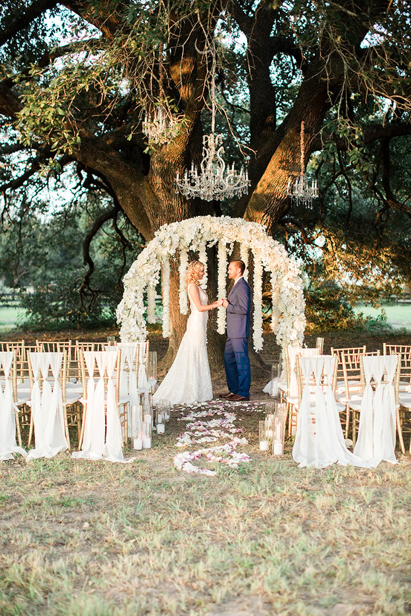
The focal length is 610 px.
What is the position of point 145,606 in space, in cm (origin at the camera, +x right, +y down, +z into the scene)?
(-30, 148, 304)

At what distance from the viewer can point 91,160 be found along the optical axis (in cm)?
1073

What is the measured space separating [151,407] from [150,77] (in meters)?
4.95

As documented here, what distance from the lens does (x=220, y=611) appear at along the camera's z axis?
2.99 m

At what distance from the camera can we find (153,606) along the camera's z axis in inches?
119

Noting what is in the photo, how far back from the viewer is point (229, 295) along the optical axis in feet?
28.9

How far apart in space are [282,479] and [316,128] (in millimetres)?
6569

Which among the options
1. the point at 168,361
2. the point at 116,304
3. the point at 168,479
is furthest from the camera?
the point at 116,304

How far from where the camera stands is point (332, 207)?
16.3m

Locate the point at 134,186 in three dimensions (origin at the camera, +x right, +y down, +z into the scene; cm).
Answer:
(-125, -214, 1077)

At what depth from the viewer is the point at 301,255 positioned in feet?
51.9

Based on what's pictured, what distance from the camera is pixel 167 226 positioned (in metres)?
8.82

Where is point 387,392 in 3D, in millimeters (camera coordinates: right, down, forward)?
(1768, 817, 5961)

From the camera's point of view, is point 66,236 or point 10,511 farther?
point 66,236

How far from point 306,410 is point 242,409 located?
2.45 meters

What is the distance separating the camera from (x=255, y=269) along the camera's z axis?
30.5 feet

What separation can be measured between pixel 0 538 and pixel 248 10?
11355 mm

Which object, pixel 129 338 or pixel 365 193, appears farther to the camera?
pixel 365 193

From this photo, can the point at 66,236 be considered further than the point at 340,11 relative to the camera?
Yes

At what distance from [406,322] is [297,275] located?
17.3 meters

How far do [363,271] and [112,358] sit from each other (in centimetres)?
964

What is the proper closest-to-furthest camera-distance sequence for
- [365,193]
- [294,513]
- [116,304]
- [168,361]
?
[294,513] → [168,361] → [365,193] → [116,304]

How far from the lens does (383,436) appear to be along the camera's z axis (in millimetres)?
5770
